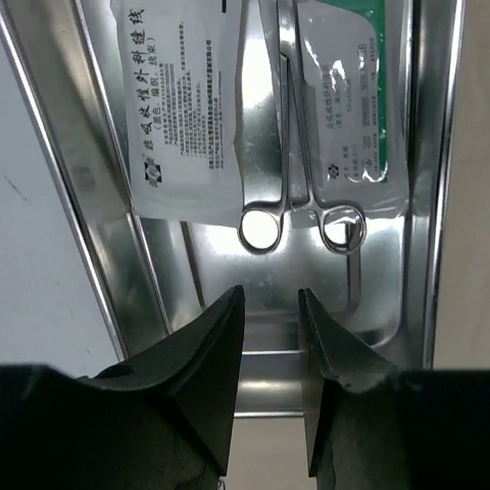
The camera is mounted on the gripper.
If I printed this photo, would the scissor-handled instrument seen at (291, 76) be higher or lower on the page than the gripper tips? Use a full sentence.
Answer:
The scissor-handled instrument seen at (291, 76) is higher in the photo.
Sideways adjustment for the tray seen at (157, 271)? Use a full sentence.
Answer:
In the left-right direction, the tray seen at (157, 271) is displaced from the claw by 6.9 cm left.
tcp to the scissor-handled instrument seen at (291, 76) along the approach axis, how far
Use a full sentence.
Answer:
Along the tool axis, the scissor-handled instrument seen at (291, 76) sits beyond the tool tip by 8.5 cm.
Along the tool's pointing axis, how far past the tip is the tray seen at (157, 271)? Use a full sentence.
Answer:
Ignoring sideways offset, the tray seen at (157, 271) is ahead of the fingertips along the approach axis by 5.2 cm.
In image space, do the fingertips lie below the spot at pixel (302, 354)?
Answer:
No.
